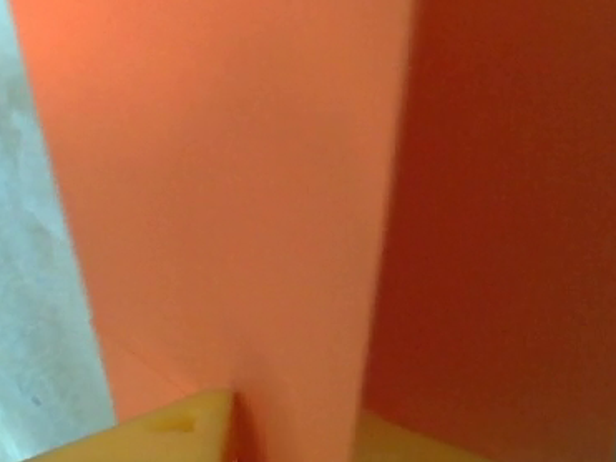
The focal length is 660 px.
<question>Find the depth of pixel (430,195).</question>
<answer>3.1 inches</answer>
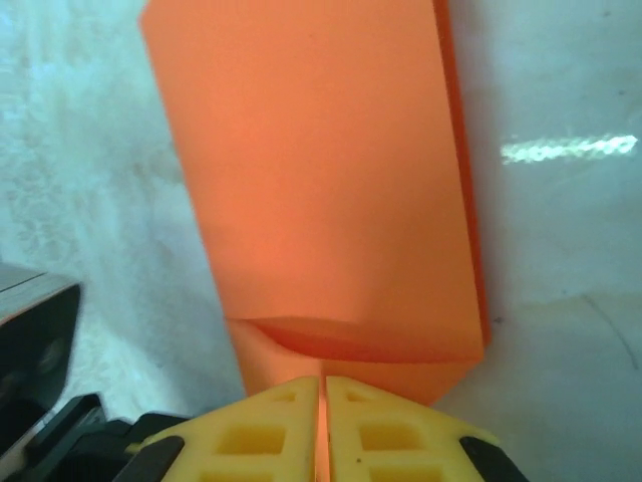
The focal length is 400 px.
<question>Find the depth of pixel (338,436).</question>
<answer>2.5 inches</answer>
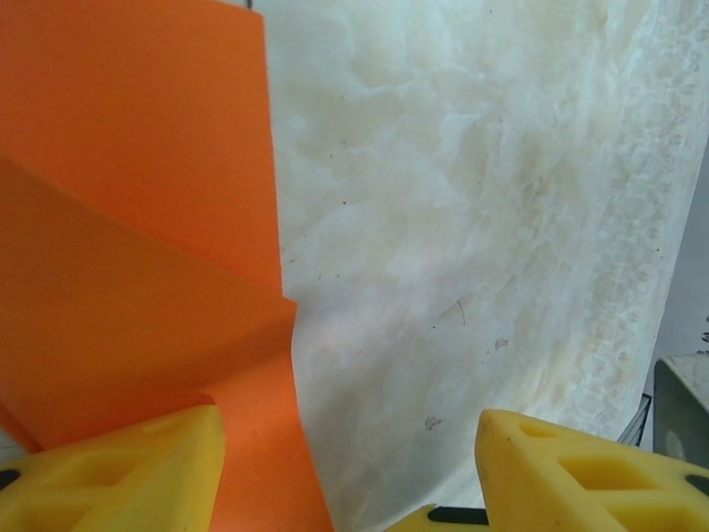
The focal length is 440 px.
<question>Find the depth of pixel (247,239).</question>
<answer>3.6 inches</answer>
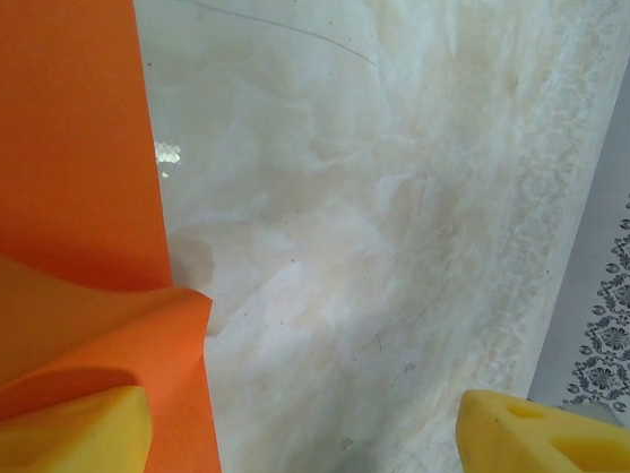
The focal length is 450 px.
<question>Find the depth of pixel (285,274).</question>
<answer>4.9 inches</answer>
